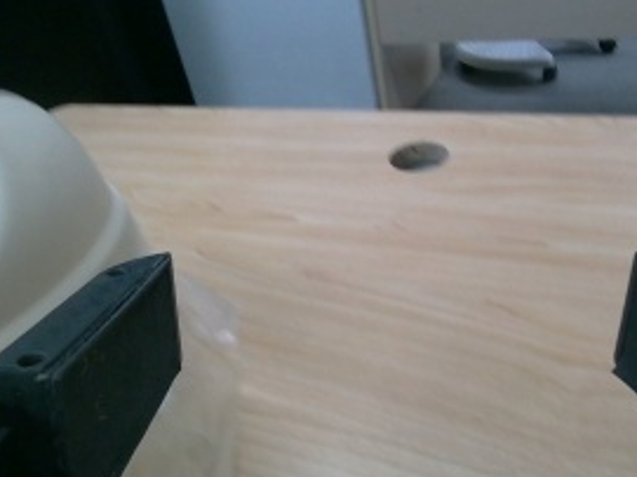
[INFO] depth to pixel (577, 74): 1781 mm
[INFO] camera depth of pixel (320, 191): 403 mm
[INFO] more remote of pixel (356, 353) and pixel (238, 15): pixel (238, 15)
